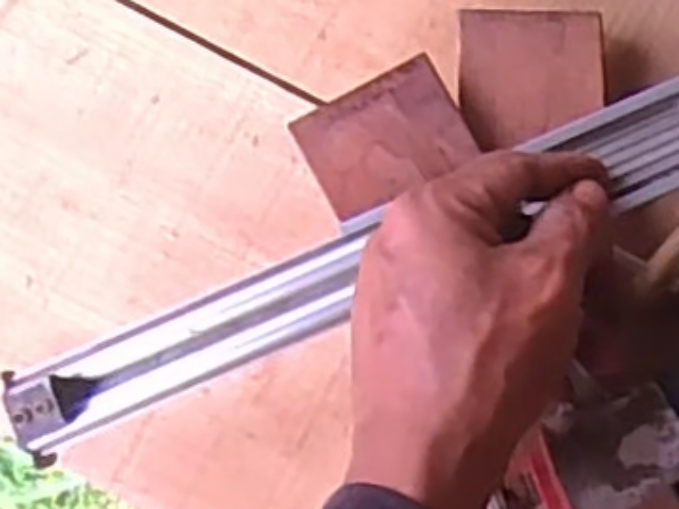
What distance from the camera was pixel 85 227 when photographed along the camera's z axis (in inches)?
21.51

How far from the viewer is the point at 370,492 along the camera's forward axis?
33.2 centimetres

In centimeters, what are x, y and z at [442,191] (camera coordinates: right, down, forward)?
(3.5, -2.1, 37.7)

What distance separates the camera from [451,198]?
0.374m

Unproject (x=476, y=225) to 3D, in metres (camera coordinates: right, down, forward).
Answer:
(0.045, -0.010, 0.368)

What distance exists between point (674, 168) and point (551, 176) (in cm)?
6.1

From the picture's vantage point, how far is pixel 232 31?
0.540 meters

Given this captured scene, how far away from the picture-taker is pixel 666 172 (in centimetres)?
42.9

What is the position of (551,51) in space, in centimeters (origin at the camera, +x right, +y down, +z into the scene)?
(9.2, -8.8, 47.8)

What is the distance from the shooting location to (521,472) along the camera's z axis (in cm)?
42.9

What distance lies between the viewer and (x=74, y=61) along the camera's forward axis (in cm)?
55.5

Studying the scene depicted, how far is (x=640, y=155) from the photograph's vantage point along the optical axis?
0.431 m

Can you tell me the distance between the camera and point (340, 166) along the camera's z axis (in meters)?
0.465
